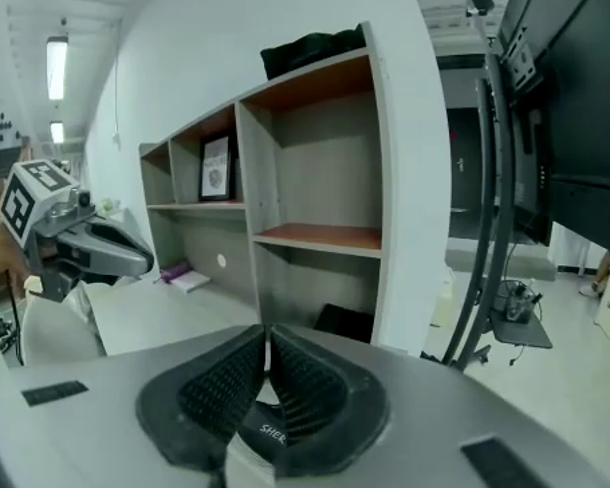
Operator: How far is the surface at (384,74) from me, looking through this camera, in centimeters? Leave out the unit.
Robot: 21.3
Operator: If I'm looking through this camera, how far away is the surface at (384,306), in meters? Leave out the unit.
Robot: 0.307
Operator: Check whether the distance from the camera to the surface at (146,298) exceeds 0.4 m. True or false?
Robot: True.
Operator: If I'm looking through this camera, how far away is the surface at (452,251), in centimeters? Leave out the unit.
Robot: 244.3
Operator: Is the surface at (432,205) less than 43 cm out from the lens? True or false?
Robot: True.
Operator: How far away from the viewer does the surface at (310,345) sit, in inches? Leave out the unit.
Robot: 3.5
